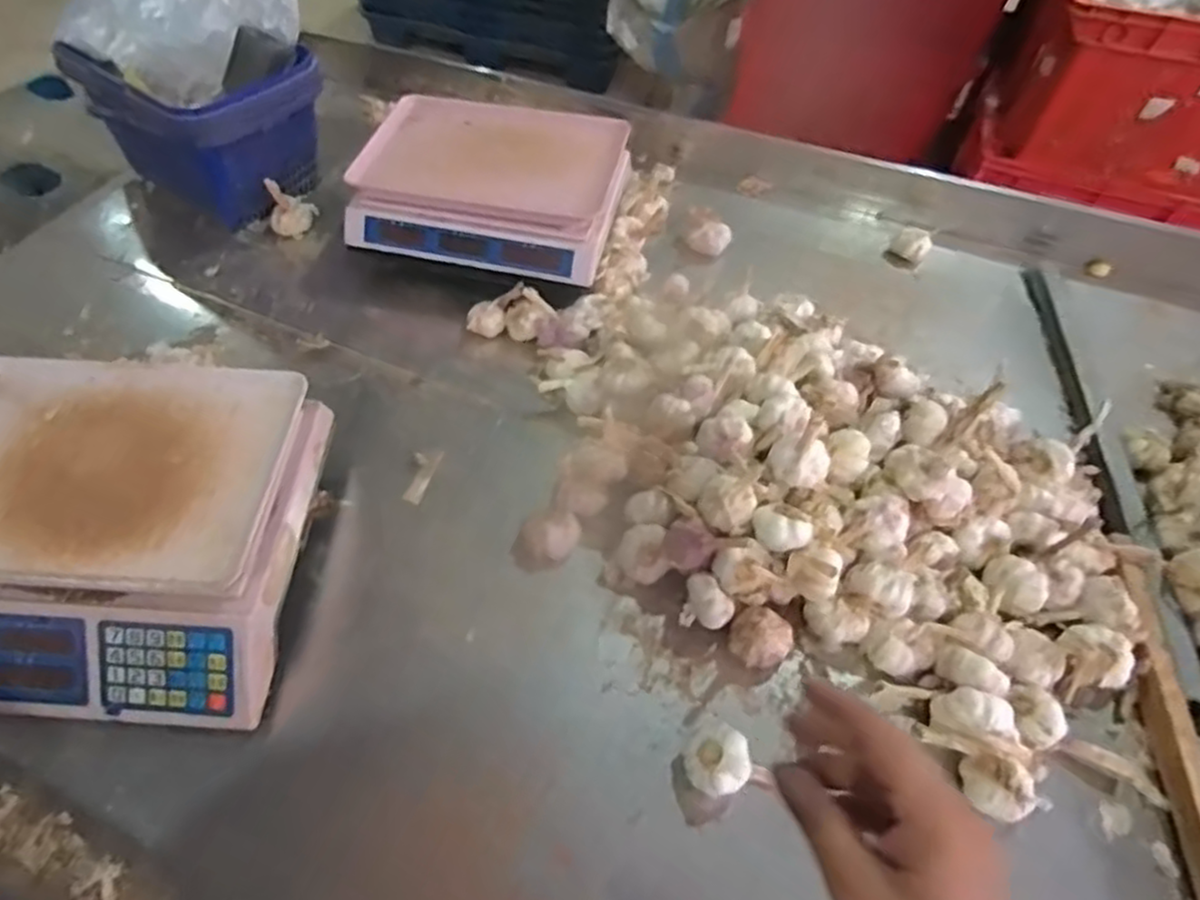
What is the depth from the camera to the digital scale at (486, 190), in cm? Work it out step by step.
Edges: (350, 163), (616, 210)
Physical span across the view ~ 36.5 cm
Span in pixels = sqrt((616 - 350)**2 + (210 - 163)**2) = 270 px
Focal length ~ 700 px
Depth = focal length * physical span / span in pixels = 700 * 36.5 / 270 = 94.6 cm
